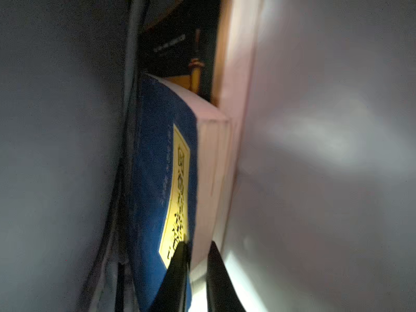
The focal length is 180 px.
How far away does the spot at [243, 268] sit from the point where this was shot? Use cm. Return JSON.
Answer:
{"estimate_cm": 11.0}
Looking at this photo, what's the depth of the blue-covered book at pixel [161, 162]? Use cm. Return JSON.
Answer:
{"estimate_cm": 11.3}
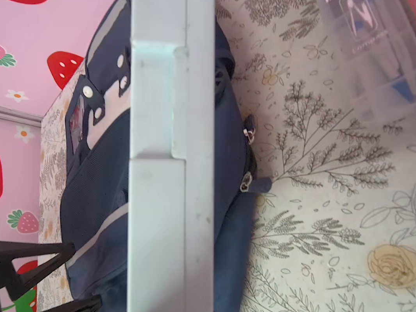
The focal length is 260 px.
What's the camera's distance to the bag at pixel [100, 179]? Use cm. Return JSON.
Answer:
{"estimate_cm": 28.7}
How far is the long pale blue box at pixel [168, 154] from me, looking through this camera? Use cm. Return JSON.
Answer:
{"estimate_cm": 7.8}
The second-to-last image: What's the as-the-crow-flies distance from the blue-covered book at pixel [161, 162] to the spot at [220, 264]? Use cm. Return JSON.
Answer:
{"estimate_cm": 6.5}
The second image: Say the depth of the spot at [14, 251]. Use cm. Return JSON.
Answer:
{"estimate_cm": 22.2}
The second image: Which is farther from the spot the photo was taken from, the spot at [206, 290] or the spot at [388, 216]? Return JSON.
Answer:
{"estimate": "spot at [388, 216]"}
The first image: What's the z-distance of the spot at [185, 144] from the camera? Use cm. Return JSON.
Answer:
{"estimate_cm": 8.7}
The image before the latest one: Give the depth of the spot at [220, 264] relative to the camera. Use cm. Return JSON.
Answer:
{"estimate_cm": 7.6}
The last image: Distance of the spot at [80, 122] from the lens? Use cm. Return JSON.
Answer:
{"estimate_cm": 42.1}
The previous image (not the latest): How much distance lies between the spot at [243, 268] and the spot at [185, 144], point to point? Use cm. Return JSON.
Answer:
{"estimate_cm": 8.0}
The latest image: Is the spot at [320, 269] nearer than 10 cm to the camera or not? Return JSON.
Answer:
{"estimate": false}
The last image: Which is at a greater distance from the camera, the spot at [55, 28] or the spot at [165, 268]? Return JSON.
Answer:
{"estimate": "spot at [55, 28]"}
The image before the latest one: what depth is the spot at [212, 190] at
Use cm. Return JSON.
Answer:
{"estimate_cm": 8.7}
